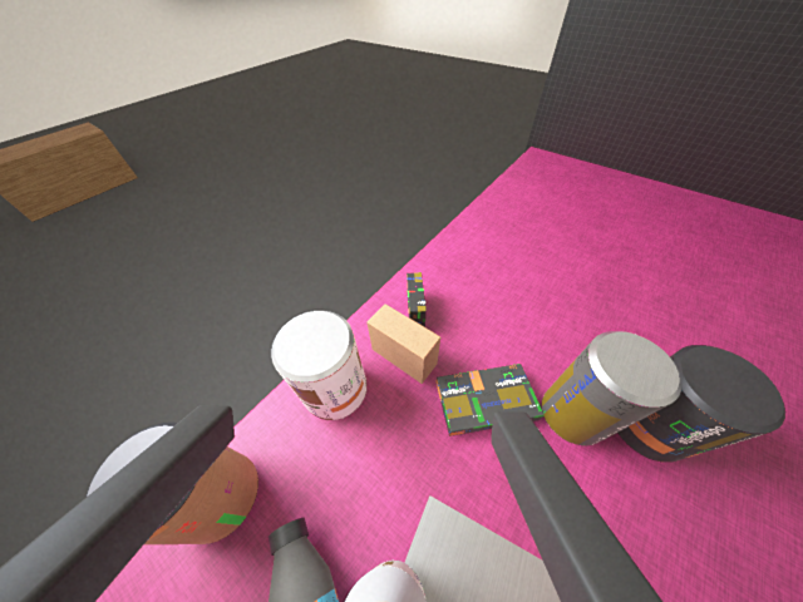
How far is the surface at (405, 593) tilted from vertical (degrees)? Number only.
24
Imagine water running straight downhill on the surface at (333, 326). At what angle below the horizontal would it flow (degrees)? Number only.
0
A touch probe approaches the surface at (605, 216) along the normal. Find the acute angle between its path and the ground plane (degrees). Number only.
90
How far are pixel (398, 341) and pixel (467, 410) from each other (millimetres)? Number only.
104
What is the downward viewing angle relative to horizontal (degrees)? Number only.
51
